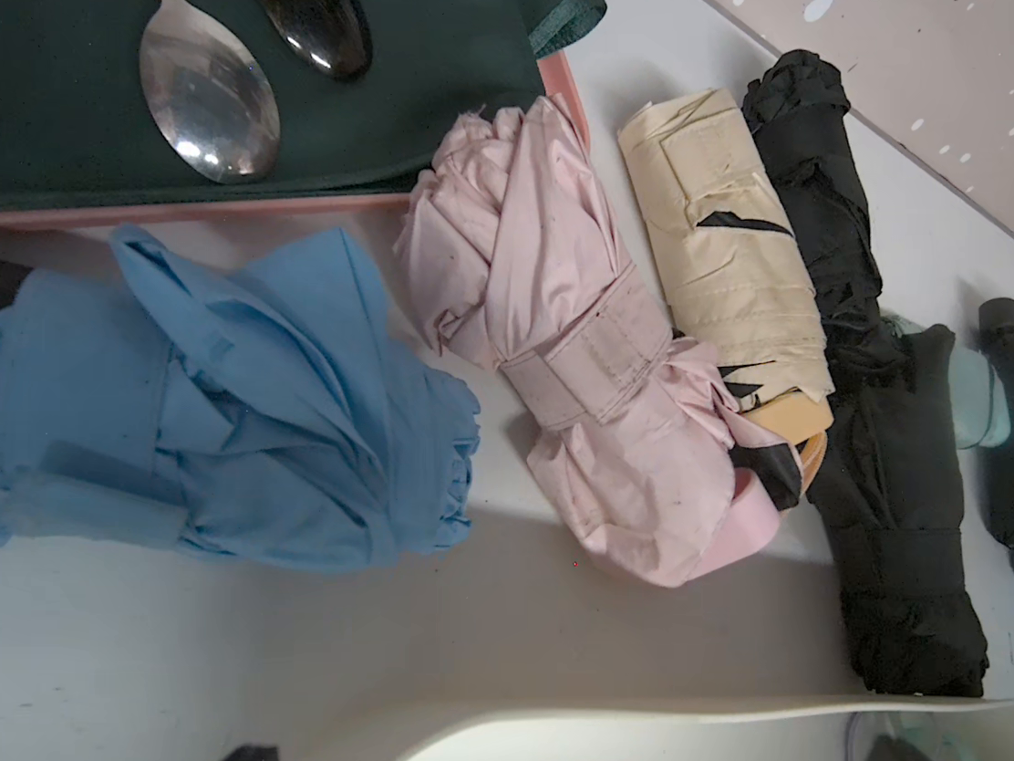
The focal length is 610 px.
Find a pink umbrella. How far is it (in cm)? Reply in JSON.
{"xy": [564, 338], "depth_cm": 20.6}
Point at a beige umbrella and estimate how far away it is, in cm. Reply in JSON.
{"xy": [729, 247], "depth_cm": 28.5}
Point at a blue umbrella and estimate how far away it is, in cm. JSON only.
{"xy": [136, 398], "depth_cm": 13.9}
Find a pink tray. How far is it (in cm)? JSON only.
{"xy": [90, 211], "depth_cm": 17.4}
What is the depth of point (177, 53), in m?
0.194
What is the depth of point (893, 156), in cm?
49.8
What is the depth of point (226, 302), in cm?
13.2
